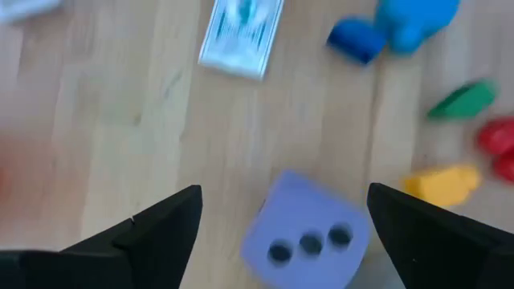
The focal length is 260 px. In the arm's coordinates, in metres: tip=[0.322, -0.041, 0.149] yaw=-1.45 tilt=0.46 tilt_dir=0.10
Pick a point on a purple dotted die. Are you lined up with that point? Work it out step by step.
Purple dotted die: at (306, 241)
Spot straight below the gripper: (268, 182)
Offset right in the picture ≈ 0.023 m
Offset up in the picture ≈ -0.038 m
Picture right, in the arm's axes = (cos(yaw), sin(yaw)) = (cos(-1.45), sin(-1.45)) = (0.121, -0.993)
Picture up, in the arm's axes = (-sin(yaw), cos(yaw)) = (0.993, 0.121)
Move = offset right × picture right + offset up × picture up = 0.023 × (0.121, -0.993) + (-0.038) × (0.993, 0.121) = (-0.035, -0.027) m
Goal = tip + move = (0.322, -0.041) + (-0.035, -0.027) = (0.287, -0.068) m
Length of the move = √((-0.035)² + (-0.027)²) = 0.044 m
Lined up (within 0.02 m)? 0.044 ≥ 0.02, so no
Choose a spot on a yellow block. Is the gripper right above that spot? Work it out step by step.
Yellow block: at (443, 187)
Spot straight below the gripper: (268, 182)
Offset right in the picture ≈ 0.153 m
Offset up in the picture ≈ -0.004 m
Picture right, in the arm's axes = (cos(yaw), sin(yaw)) = (cos(-1.45), sin(-1.45)) = (0.121, -0.993)
Picture up, in the arm's axes = (-sin(yaw), cos(yaw)) = (0.993, 0.121)
Move = offset right × picture right + offset up × picture up = 0.153 × (0.121, -0.993) + (-0.004) × (0.993, 0.121) = (0.015, -0.152) m
Goal = tip + move = (0.322, -0.041) + (0.015, -0.152) = (0.337, -0.193) m
Length of the move = √(0.015² + (-0.152)²) = 0.153 m
Lined up (within 0.02 m)? 0.153 ≥ 0.02, so no
